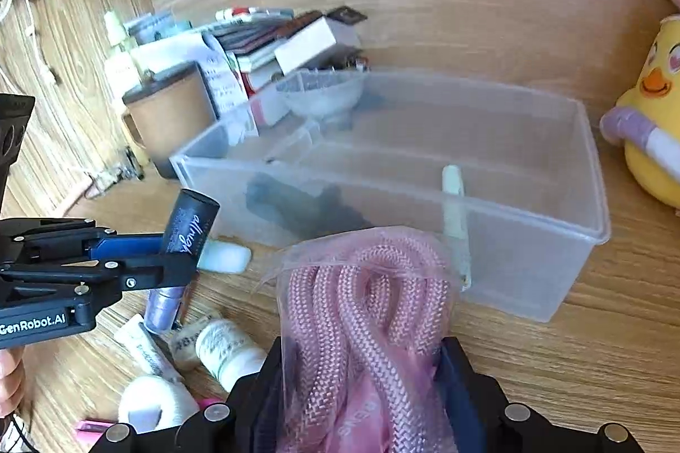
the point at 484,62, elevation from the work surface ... 2.3 inches
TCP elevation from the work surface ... 1.7 inches
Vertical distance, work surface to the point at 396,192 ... 2.8 inches
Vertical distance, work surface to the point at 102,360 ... 0.0 inches
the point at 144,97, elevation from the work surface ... 4.2 inches
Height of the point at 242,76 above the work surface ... 3.0 inches
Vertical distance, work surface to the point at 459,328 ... 0.0 inches
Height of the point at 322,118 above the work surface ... 0.9 inches
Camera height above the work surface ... 6.5 inches
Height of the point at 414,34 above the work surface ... 3.4 inches
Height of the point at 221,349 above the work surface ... 1.1 inches
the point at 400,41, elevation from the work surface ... 3.0 inches
